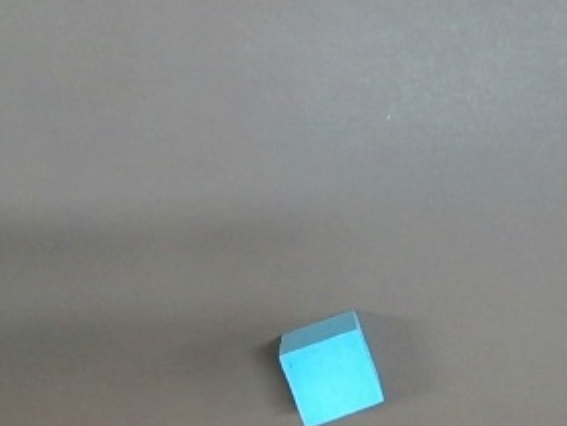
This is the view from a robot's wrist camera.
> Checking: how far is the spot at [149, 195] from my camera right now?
24.2 inches
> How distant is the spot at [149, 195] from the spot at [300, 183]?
4.6 inches
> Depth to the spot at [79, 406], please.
25.0 inches
